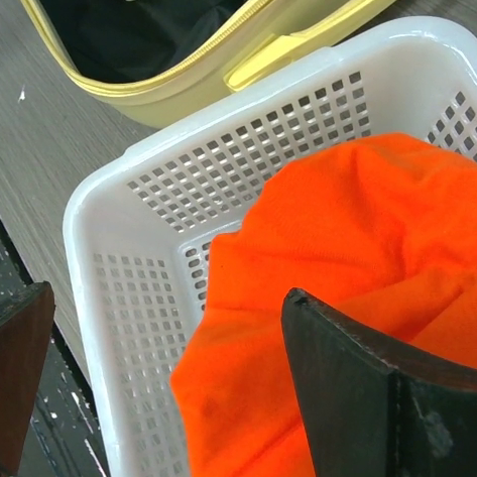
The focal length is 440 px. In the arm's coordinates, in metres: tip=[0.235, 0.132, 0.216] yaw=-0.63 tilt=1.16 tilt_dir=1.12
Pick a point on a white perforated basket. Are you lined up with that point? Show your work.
White perforated basket: at (409, 80)
Spot straight below the gripper: (237, 318)
Offset right in the picture ≈ 0.102 m
Offset up in the picture ≈ 0.130 m
Picture right, in the arm's axes = (cos(yaw), sin(yaw)) = (cos(-0.63), sin(-0.63)) = (0.808, -0.589)
Picture up, in the arm's axes = (-sin(yaw), cos(yaw)) = (0.589, 0.808)
Move = offset right × picture right + offset up × picture up = 0.102 × (0.808, -0.589) + 0.130 × (0.589, 0.808) = (0.159, 0.045) m
New position = tip + move = (0.235, 0.132) + (0.159, 0.045) = (0.394, 0.177) m
Length of the move = √(0.159² + 0.045²) = 0.165 m
Lined up (within 0.02 m)? 0.165 ≥ 0.02, so no
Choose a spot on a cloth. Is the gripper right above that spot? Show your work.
Cloth: at (385, 226)
Spot straight below the gripper: (237, 318)
Offset right in the picture ≈ 0.078 m
Offset up in the picture ≈ 0.041 m
Picture right, in the arm's axes = (cos(yaw), sin(yaw)) = (cos(-0.63), sin(-0.63)) = (0.808, -0.589)
Picture up, in the arm's axes = (-sin(yaw), cos(yaw)) = (0.589, 0.808)
Move = offset right × picture right + offset up × picture up = 0.078 × (0.808, -0.589) + 0.041 × (0.589, 0.808) = (0.087, -0.013) m
New position = tip + move = (0.235, 0.132) + (0.087, -0.013) = (0.322, 0.119) m
Length of the move = √(0.087² + (-0.013)²) = 0.088 m
Lined up (within 0.02 m)? 0.088 ≥ 0.02, so no
